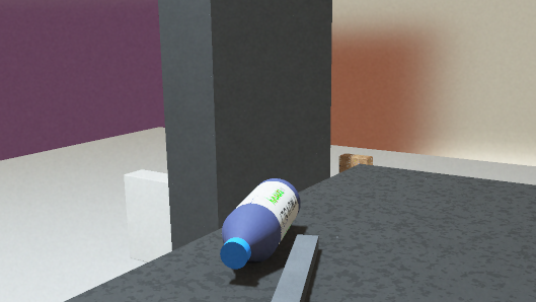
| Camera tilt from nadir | 78 deg |
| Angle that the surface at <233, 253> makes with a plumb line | 0 deg |
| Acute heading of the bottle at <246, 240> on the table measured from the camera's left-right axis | 76 deg |
